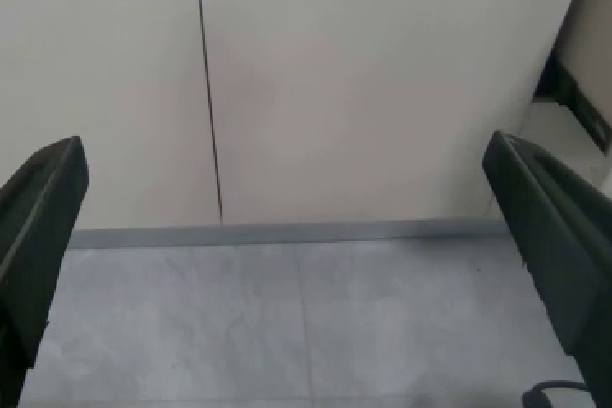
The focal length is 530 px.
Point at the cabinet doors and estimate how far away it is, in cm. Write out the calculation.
Pixel: (383, 23)
Edge pixels: (209, 49), (548, 49)
Size in the image = 548 - 209 = 339 px
Physical size ~ 40.7 cm
Depth = focal length * physical size / size in the image = 530 * 40.7 / 339 = 63.6 cm
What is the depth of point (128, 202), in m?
0.786
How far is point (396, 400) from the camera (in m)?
0.764
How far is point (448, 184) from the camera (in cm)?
80.2
